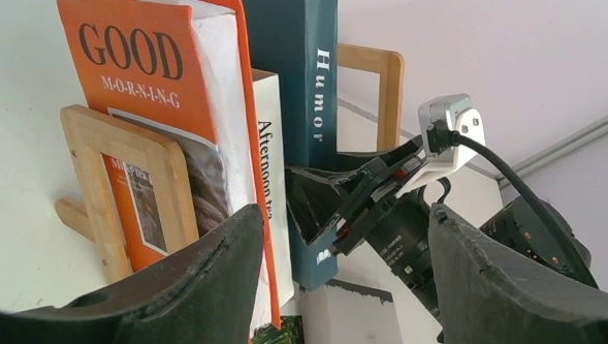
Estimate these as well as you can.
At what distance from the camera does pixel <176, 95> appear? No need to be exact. 301 millimeters
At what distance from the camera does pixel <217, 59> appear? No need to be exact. 273 millimeters
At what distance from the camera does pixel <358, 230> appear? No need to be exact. 335 millimeters
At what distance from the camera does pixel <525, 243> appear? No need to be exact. 259 millimeters
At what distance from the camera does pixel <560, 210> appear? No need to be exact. 952 millimeters
